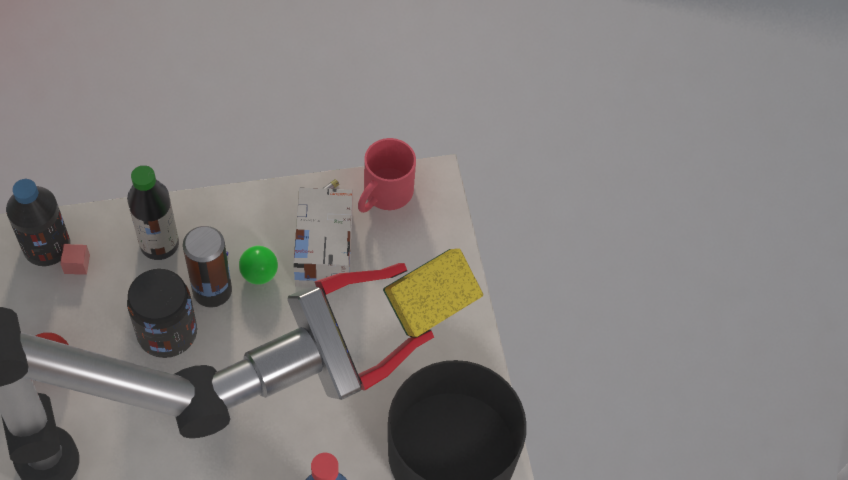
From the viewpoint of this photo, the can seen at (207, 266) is 171 cm away.
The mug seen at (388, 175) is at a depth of 193 cm.
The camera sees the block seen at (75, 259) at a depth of 181 cm.
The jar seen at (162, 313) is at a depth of 168 cm.
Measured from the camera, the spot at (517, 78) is 310 cm away.
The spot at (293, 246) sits 187 cm from the camera.
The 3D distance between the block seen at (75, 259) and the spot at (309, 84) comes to 133 cm.
